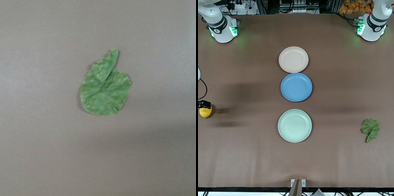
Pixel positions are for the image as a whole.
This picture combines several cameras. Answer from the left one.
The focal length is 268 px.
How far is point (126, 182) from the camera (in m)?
0.611
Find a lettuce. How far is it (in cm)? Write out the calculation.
Location: (105, 87)
Edges: (94, 62), (115, 114)
Size in pixels = sqrt((115 - 94)**2 + (114 - 62)**2) = 56 px
Physical size ~ 12.4 cm
Distance = focal length * physical size / size in pixels = 268 * 12.4 / 56 = 59.3 cm
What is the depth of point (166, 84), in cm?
59.4
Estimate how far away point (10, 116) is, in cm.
60.8
